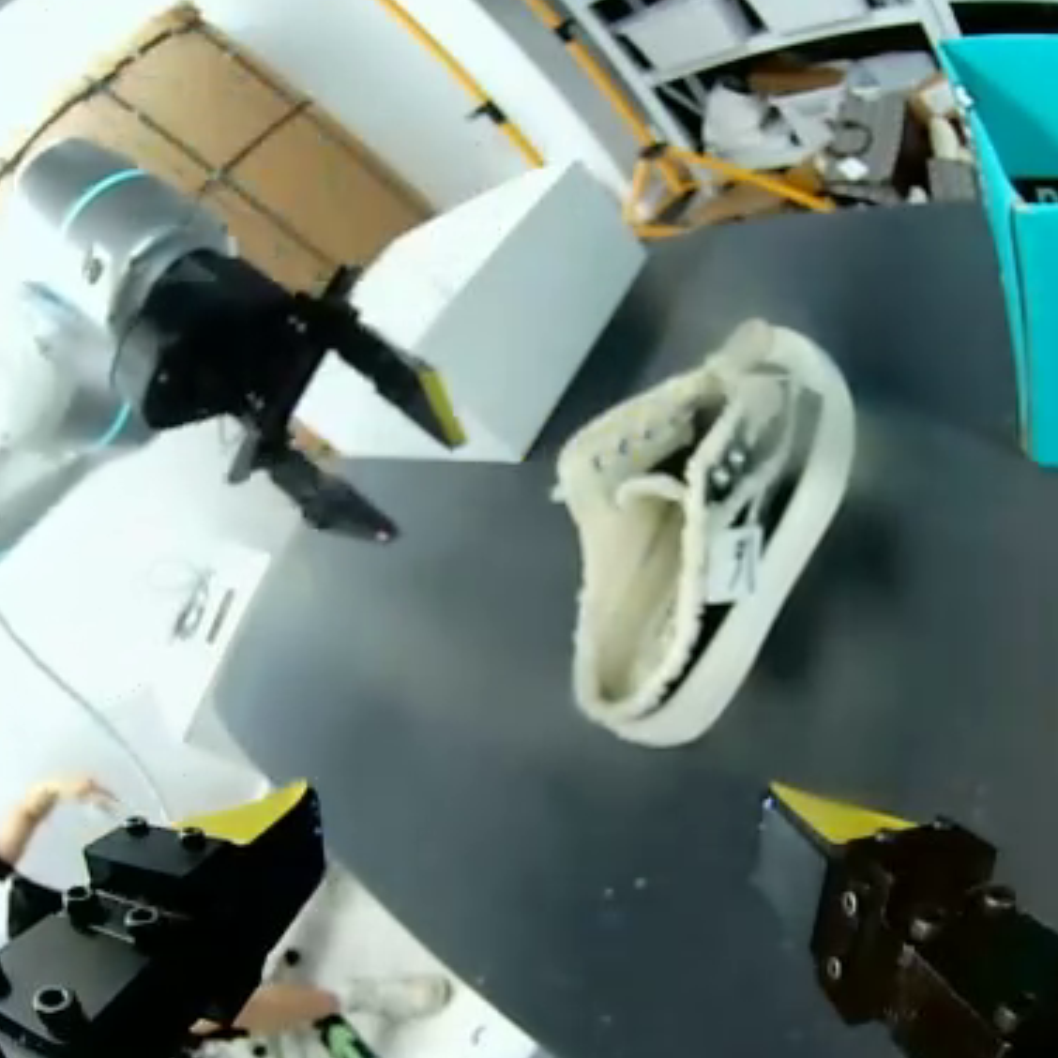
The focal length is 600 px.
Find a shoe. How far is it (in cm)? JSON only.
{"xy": [702, 491], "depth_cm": 24.9}
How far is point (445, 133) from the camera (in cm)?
158.6
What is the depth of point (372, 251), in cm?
141.9
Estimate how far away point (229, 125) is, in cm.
106.6
